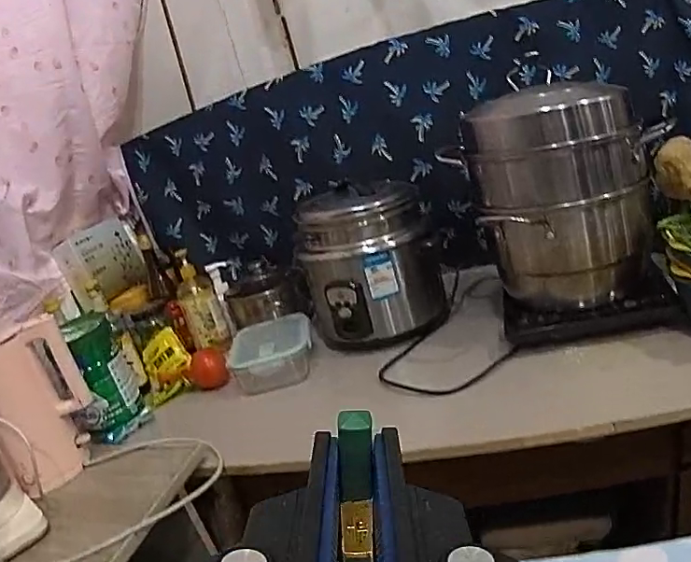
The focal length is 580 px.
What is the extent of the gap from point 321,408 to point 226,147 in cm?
68.4

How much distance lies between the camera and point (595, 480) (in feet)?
2.549

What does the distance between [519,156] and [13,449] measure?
2.797ft

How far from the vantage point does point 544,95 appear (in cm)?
76.1

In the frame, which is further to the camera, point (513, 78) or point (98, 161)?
point (98, 161)

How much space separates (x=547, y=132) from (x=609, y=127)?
95 mm

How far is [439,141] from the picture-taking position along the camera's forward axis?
3.780 feet

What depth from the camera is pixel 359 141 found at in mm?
1194

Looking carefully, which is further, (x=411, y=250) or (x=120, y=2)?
(x=120, y=2)

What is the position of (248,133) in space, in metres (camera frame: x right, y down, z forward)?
(-0.215, -0.329, 1.248)

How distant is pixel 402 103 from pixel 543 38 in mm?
318

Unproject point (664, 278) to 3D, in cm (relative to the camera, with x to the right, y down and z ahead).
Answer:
(50.5, -0.8, 82.2)

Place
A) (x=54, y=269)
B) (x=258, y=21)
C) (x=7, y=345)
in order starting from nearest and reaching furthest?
(x=7, y=345)
(x=54, y=269)
(x=258, y=21)

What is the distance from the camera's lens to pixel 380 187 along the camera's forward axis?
1.035 meters

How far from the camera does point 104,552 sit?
0.598 metres

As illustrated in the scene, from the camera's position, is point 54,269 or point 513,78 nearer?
point 513,78

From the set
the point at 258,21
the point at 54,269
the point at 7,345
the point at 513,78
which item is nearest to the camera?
the point at 7,345

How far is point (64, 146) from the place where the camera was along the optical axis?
113.1cm

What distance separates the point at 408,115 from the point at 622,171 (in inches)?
19.91

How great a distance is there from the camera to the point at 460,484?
812mm

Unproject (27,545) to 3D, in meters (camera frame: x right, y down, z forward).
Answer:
(-0.425, 0.345, 0.625)

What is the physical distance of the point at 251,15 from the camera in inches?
49.70

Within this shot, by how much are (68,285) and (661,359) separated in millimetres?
1154
